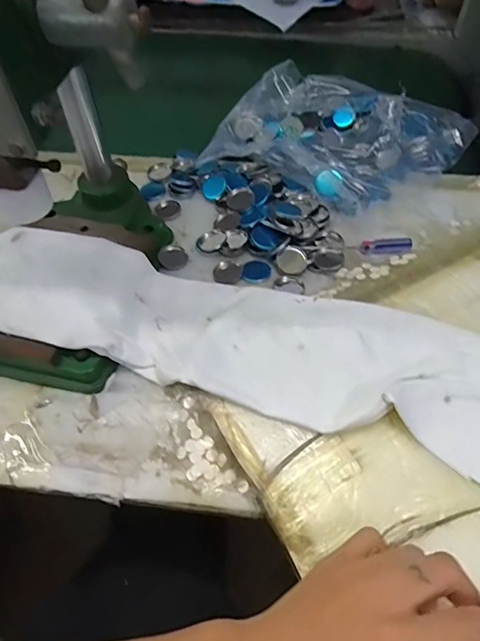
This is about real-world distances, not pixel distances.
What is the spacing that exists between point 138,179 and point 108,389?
302 mm

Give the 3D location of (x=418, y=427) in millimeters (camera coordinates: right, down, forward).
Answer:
(136, 81, 344)

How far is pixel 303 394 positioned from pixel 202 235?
0.225 m

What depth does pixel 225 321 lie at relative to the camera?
1.349 ft

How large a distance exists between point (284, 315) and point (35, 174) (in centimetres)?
23.3

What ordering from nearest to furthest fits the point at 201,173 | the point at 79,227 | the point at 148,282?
the point at 148,282 < the point at 79,227 < the point at 201,173

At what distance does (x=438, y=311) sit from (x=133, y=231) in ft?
1.022

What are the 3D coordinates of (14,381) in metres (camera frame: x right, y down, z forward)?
(-0.206, 0.055, 0.415)

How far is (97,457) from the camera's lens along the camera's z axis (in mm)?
377

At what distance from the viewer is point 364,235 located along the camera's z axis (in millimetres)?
501

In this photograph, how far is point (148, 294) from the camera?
439mm

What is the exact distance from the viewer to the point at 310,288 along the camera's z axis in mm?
452

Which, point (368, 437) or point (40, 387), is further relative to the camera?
point (40, 387)

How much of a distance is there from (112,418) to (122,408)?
0.038 feet

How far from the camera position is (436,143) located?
59.8 centimetres

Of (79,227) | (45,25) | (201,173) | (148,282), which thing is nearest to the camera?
(45,25)

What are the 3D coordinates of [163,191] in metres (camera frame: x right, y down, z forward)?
(-0.094, -0.159, 0.557)

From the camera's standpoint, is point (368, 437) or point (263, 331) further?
point (263, 331)

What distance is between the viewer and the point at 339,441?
0.344 meters

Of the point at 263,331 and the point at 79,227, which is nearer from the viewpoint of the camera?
the point at 263,331

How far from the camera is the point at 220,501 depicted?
1.134 ft

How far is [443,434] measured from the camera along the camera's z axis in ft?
1.117

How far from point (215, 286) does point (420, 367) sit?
211mm
